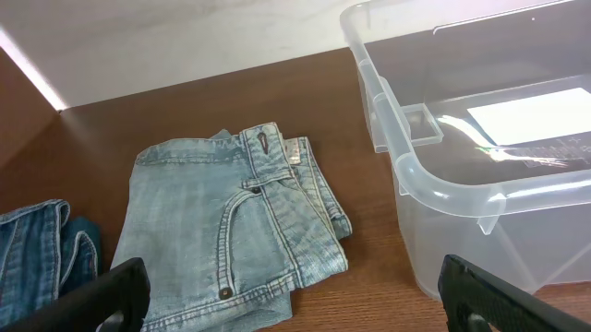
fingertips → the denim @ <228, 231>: 184 mm
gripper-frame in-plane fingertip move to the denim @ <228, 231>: 60 mm to the left; 98 mm down
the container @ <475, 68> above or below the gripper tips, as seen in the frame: above
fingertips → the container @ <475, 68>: 359 mm
